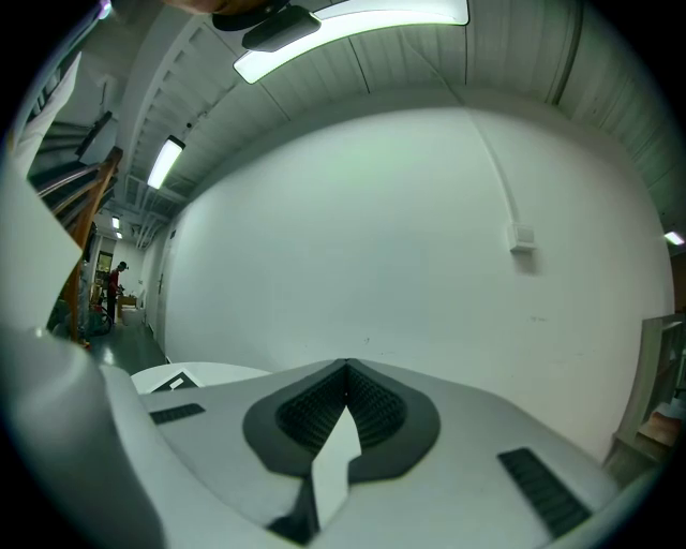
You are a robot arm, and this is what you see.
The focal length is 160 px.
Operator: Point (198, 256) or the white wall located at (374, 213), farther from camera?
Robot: point (198, 256)
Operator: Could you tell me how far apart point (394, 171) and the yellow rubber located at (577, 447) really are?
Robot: yellow rubber not visible
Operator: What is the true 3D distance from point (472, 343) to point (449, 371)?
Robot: ~11.5 centimeters
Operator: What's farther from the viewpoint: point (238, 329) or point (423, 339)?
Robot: point (238, 329)
